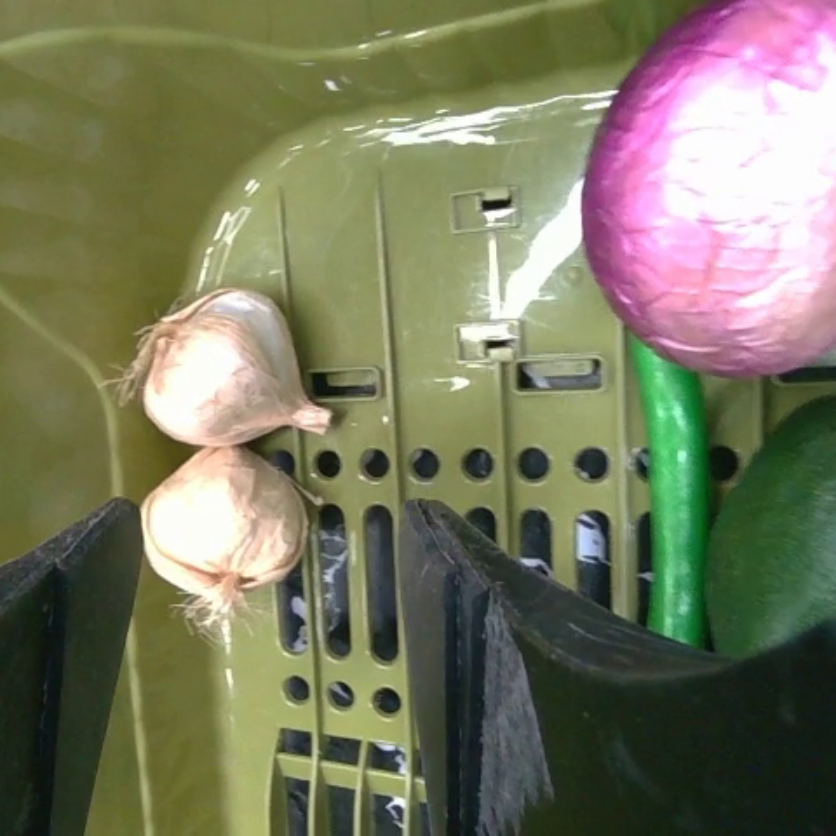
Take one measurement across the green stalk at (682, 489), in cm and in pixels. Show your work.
True size ~ 1.4 cm
Opposite edges: (651, 492), (711, 487)
Size in pixels = sqrt((711 - 651)**2 + (492 - 487)**2) = 60 px
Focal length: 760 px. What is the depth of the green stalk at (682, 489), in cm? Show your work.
Depth = focal length * true size / size in pixels = 760 * 1.4 / 60 = 17.7 cm
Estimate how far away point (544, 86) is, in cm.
19.4
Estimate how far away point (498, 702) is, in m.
0.07
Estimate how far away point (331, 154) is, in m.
0.22
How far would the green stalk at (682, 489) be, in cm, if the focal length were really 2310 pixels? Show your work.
Depth = focal length * true size / size in pixels = 2310 * 1.4 / 60 = 53.9 cm
